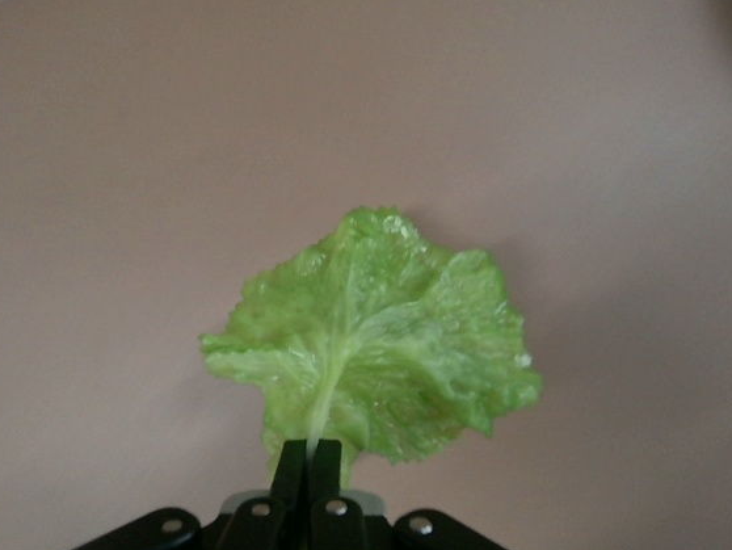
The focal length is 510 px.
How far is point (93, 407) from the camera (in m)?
0.284
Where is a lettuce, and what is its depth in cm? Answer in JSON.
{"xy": [381, 344], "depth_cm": 17.2}
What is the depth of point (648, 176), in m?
0.266
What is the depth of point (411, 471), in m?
0.267
